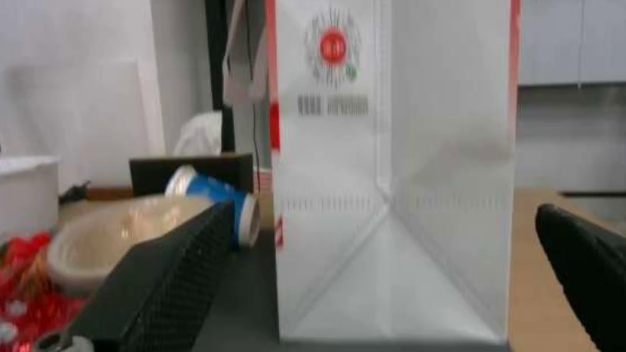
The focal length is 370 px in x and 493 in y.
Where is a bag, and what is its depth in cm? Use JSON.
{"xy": [389, 150], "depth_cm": 29.3}
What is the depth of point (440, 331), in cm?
30.7
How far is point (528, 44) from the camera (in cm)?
236.7
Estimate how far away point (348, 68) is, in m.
0.285
